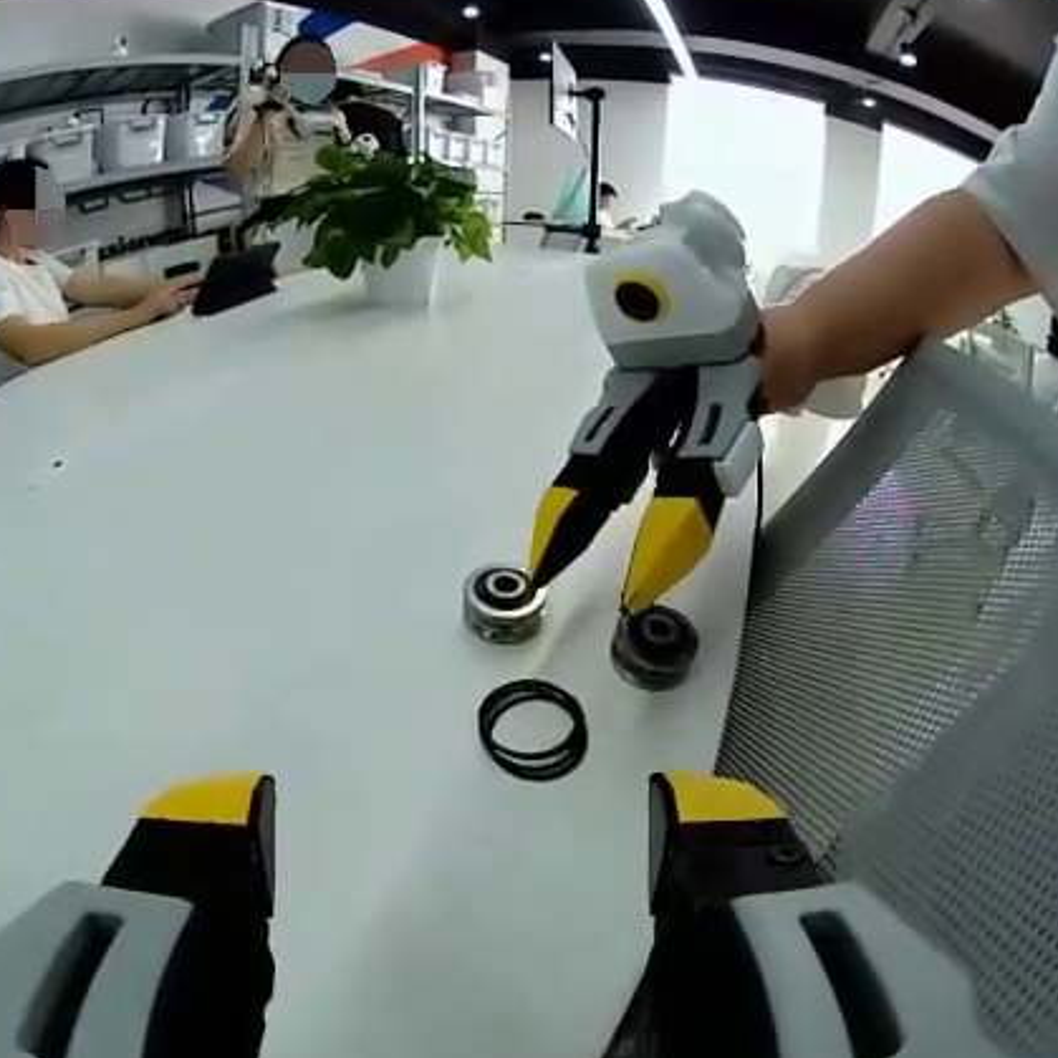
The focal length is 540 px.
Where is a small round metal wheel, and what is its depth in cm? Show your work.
Location: (506, 604)
Endpoints: (463, 604), (544, 604)
Apparent size = 544 - 463 = 81 px
True size: about 4.0 cm
Depth = focal length * true size / apparent size = 540 * 4.0 / 81 = 26.7 cm
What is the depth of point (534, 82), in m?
3.656
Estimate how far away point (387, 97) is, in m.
2.682
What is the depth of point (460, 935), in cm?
15.0
